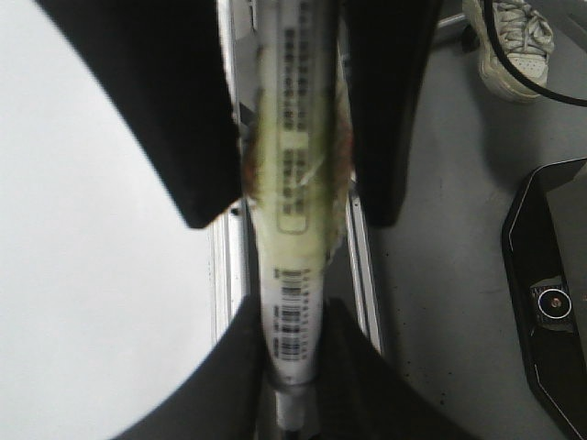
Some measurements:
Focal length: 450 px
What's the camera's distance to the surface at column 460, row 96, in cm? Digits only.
110.3

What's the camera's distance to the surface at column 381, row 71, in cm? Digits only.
6.6

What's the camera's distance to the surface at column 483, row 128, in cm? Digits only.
106.2

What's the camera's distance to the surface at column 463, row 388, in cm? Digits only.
94.2

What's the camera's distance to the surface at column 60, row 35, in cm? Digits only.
27.9

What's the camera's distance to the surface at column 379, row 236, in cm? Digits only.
111.2

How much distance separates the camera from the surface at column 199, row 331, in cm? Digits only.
24.1

